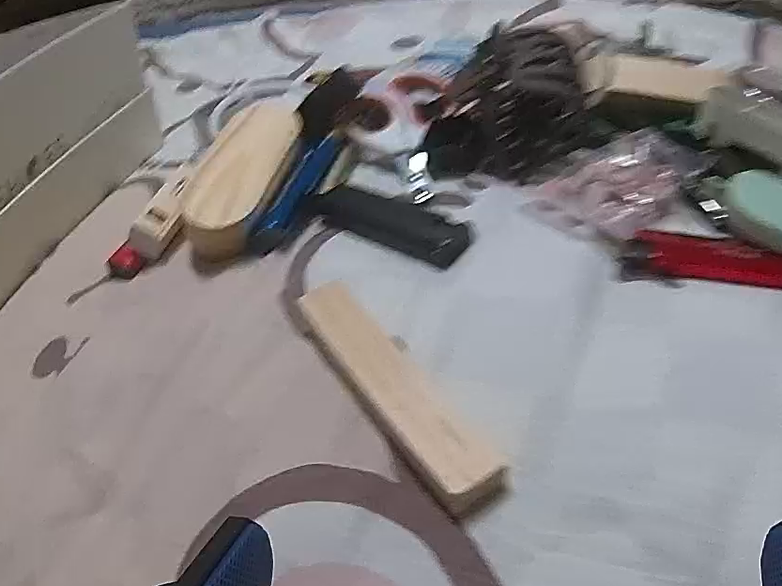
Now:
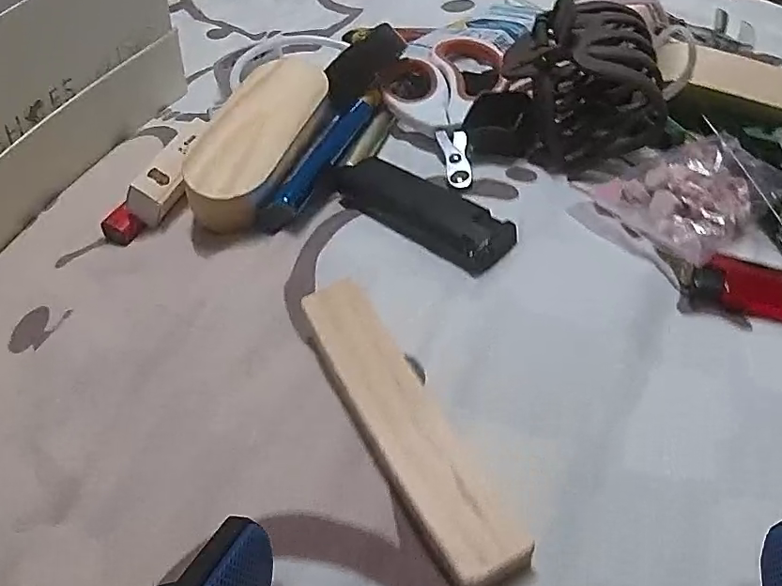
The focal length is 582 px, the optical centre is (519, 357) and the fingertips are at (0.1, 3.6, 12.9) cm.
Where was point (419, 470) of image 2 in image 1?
[410, 418]
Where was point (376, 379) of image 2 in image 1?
[367, 356]
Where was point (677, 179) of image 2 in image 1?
[605, 172]
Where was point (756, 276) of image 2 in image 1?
[682, 244]
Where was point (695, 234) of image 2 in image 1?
[624, 215]
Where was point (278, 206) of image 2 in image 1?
[266, 231]
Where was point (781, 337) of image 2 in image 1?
[709, 291]
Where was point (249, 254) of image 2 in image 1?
[244, 274]
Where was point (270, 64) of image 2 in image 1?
[245, 110]
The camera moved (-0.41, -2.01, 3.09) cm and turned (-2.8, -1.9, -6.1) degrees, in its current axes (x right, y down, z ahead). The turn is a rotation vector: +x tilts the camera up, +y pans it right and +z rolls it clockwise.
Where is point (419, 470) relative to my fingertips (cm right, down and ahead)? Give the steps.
In image 1: (410, 418)
Lens distortion: small
Corrected for the turn = (410, 418) rotated by (2.8, 1.9, 6.1) degrees = (426, 378)
Disparity in y = 378 − 470 = -92 px
Pixels from centre = 378 − 357 = 21 px
Depth = (focal length × move down − pixels from centre × move ahead) / disparity = (582 × (-2.01) − 21 × 3.09) / (-92) = (-1169.82 − 64.89) / (-92) = -1234.71 / (-92) = 13.4 cm
Right of the camera = (x − centre x) × depth / focal length = (419 − 519) × 13.4 / 582 = -2.3 cm
Down from the camera = (y − centre y) × depth / focal length = (470 − 357) × 13.4 / 582 = 2.6 cm
From the fingertips = (right, down, depth) − fingertips = (-2.3, 2.6, 13.4) − (0.1, 3.6, 12.9) = (-2.4, -1.0, 0.5) cm
Between the fingers? maybe
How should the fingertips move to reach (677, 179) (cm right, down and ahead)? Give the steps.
In image 1: (605, 172)
Lens distortion: too large to triangulate
Depth ≈ 19.7 cm
Right of the camera ≈ 5.7 cm
Down from the camera ≈ -6.4 cm
From the fingertips = (right, down, depth) − fingertips = (5.7, -6.4, 19.7) − (0.1, 3.6, 12.9) = (5.6, -10.0, 6.8) cm
Between the fingers? no
